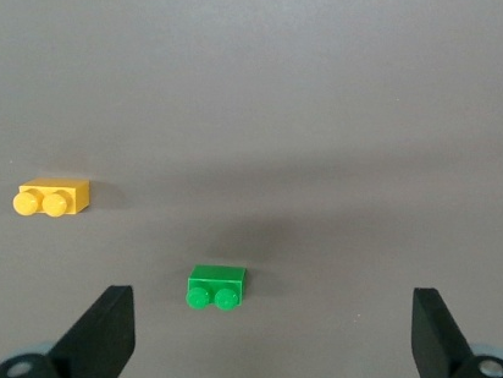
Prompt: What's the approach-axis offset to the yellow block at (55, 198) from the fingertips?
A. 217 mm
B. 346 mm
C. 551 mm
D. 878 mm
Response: B. 346 mm

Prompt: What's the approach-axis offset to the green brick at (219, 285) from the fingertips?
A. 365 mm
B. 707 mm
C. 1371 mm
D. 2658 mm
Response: A. 365 mm

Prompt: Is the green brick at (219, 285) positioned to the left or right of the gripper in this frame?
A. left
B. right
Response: A. left

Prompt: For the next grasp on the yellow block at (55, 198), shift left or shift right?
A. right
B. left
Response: B. left

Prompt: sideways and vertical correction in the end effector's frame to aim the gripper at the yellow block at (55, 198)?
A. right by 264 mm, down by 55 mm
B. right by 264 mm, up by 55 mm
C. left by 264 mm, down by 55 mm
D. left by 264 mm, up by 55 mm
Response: C. left by 264 mm, down by 55 mm

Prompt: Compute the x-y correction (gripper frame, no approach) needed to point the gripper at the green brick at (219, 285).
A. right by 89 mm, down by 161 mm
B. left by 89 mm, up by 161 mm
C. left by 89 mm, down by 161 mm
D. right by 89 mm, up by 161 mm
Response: C. left by 89 mm, down by 161 mm

